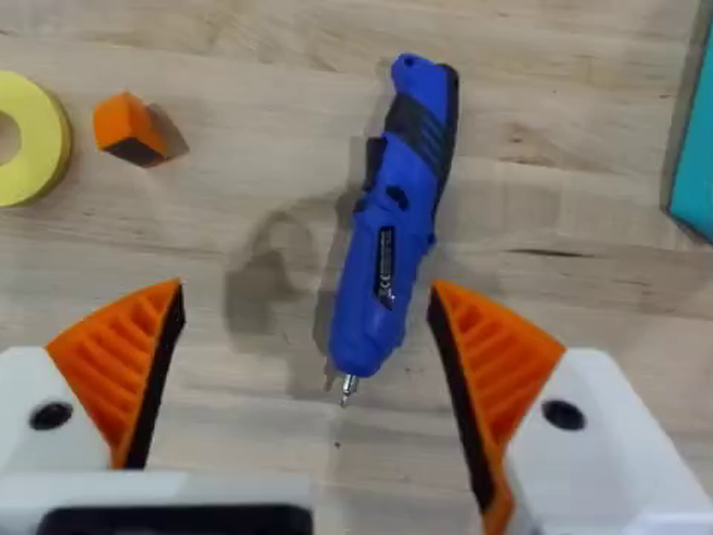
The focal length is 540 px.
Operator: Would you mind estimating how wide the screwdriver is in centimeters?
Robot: approx. 5.4 cm
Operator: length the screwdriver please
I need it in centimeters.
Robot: approx. 20.0 cm
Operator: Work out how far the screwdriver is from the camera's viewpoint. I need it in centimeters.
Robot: approx. 33.2 cm
